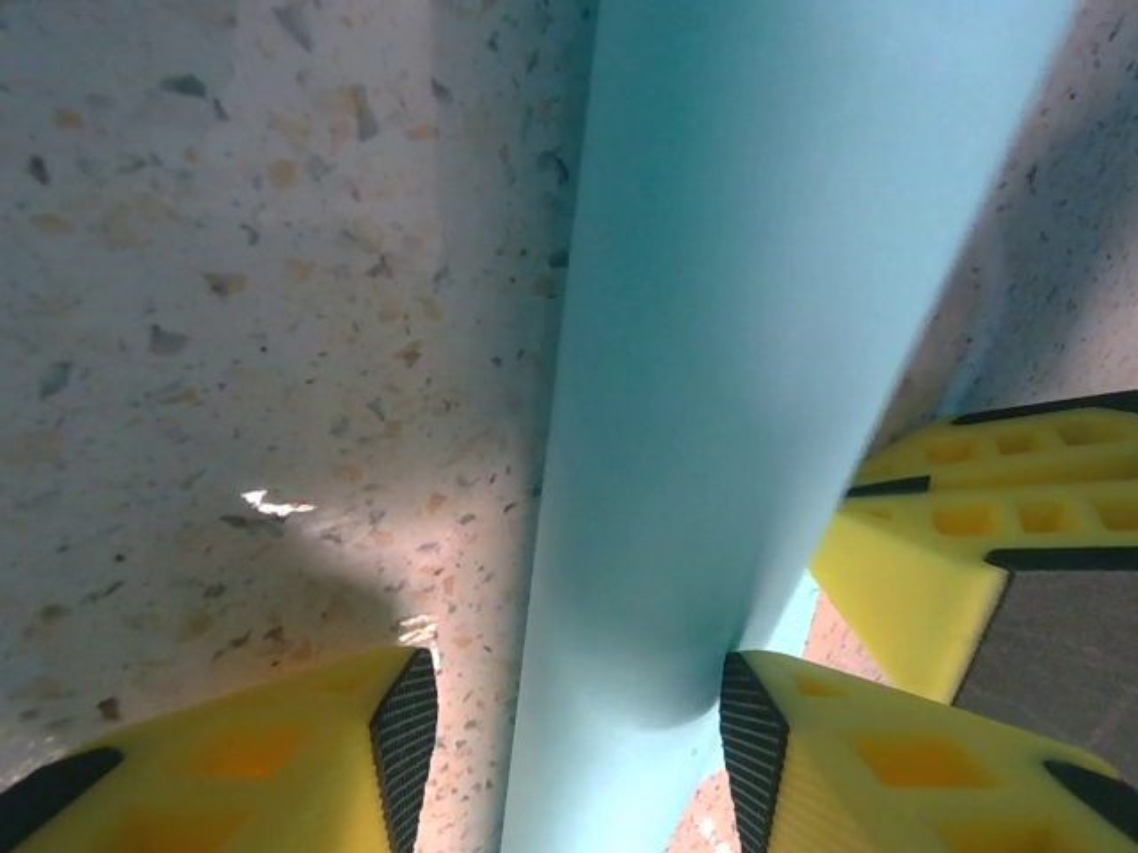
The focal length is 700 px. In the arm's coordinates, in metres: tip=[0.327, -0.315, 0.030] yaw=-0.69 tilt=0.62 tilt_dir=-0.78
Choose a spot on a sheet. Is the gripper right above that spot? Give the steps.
Sheet: pixel (745, 320)
Where the gripper would land: (547, 643)
Offset right in the picture ≈ 0.018 m
Offset up in the picture ≈ 0.049 m
Picture right, in the arm's axes = (cos(yaw), sin(yaw)) = (cos(-0.69), sin(-0.69)) = (0.771, -0.637)
Picture up, in the arm's axes = (-sin(yaw), cos(yaw)) = (0.637, 0.771)
Move = offset right · picture right + offset up · picture up = 0.018 · (0.771, -0.637) + 0.049 · (0.637, 0.771) = (0.045, 0.026) m
New position = tip + move = (0.327, -0.315) + (0.045, 0.026) = (0.372, -0.289) m
Distance to move = √(0.045² + 0.026²) = 0.052 m
Lined up (within 0.02 m)? 0.052 ≥ 0.02, so no
